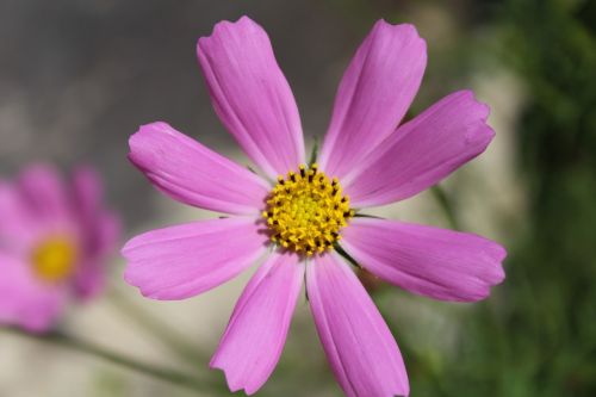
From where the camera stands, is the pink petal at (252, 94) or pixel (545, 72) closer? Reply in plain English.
The pink petal at (252, 94) is closest.
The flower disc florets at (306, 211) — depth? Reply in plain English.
It's 8.3 inches away.
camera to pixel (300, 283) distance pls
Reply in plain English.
I'd say 8.2 inches.
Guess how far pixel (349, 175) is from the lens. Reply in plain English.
About 8.3 inches from the camera.
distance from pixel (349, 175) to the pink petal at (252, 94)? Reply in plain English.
About 1.0 inches apart.
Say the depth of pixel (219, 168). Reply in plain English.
Roughly 8.0 inches from the viewpoint.
